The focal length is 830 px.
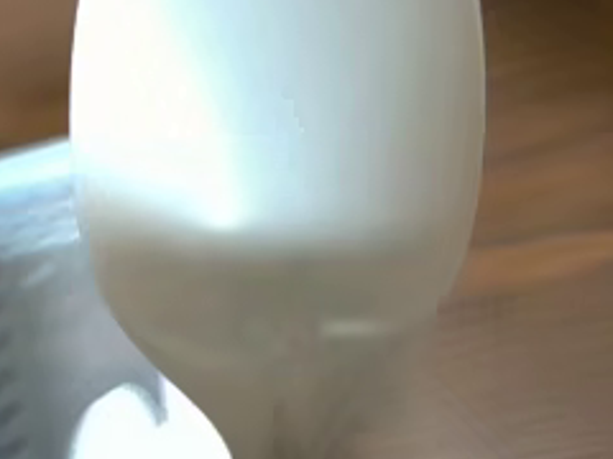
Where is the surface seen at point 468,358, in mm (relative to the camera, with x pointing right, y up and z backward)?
(58, -47, -300)

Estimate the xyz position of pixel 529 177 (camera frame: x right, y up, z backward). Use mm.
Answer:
(80, 18, -303)

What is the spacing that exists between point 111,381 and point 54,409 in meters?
0.026

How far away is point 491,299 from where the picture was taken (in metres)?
0.301

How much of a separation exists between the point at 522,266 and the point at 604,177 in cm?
4.2

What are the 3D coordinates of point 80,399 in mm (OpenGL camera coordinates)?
(-88, -66, -317)

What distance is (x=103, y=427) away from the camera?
0.309 m

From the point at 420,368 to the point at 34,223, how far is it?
0.489 feet

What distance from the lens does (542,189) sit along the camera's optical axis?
0.302 metres

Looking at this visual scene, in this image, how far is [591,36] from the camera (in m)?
0.305

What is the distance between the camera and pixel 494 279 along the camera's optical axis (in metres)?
0.302

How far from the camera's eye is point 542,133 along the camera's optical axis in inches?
11.98

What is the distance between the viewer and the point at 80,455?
0.310 meters

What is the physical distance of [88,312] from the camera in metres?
0.322

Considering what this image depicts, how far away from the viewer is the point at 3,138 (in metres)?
0.340
